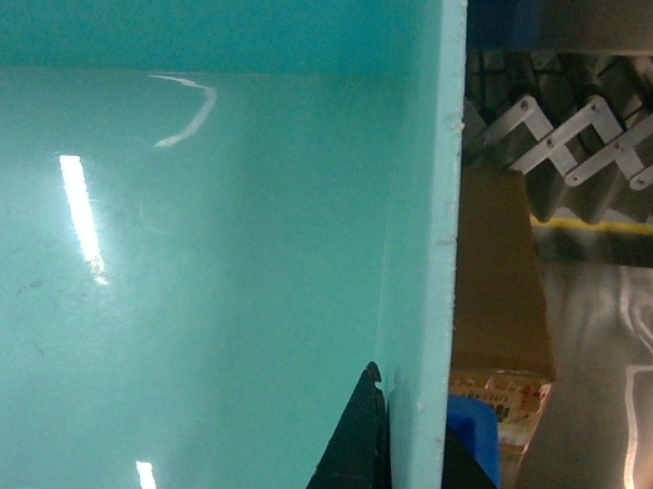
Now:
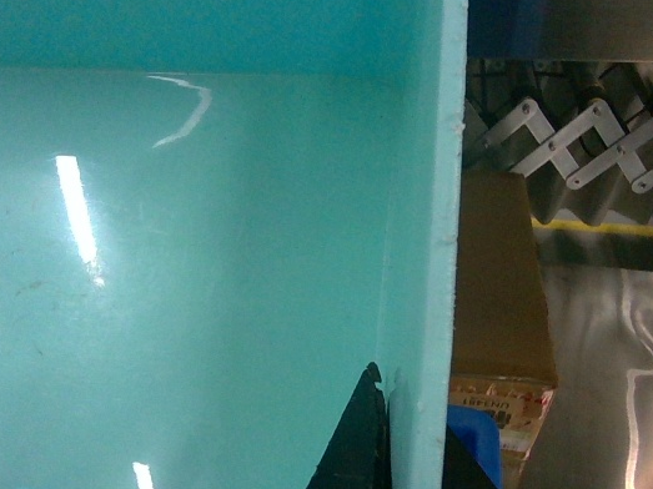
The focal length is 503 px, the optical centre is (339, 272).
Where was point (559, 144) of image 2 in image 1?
[558, 141]
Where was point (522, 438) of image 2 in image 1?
[520, 432]
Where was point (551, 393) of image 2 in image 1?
[549, 387]
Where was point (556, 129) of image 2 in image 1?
[554, 126]
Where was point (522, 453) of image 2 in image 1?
[520, 447]
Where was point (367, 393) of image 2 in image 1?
on the gripper
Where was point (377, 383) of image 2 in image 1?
on the gripper
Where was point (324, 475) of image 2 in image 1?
on the gripper
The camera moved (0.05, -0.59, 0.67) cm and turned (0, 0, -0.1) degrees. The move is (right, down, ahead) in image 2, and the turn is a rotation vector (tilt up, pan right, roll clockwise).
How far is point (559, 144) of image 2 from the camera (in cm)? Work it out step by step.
Match in image 1: (558, 141)
Lens distortion: small
Without the rotation = (558, 141) rotated by (0, 0, 0.1) degrees = (558, 141)
Disparity in y = 141 - 144 = -3 px, too small to triangulate
Depth by eye ~ 94.8 cm
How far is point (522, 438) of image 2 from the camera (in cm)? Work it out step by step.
Match in image 1: (520, 432)
Lens distortion: small
Without the rotation = (520, 432) rotated by (0, 0, 0.1) degrees = (520, 432)
Disparity in y = 432 - 438 = -6 px, too small to triangulate
Depth by eye ~ 90.3 cm
